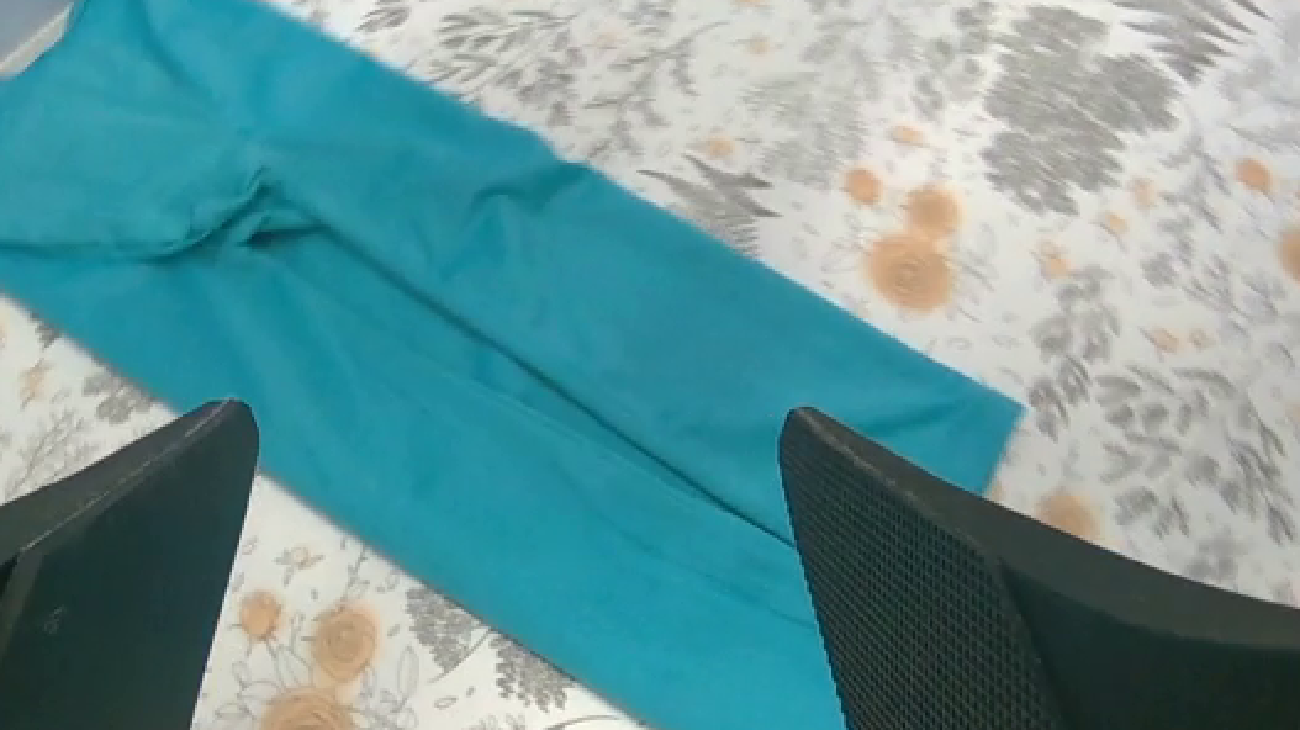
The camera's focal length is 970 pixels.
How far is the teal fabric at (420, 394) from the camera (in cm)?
49.6
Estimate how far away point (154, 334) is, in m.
0.47
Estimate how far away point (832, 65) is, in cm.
56.2
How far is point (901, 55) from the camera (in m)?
0.56
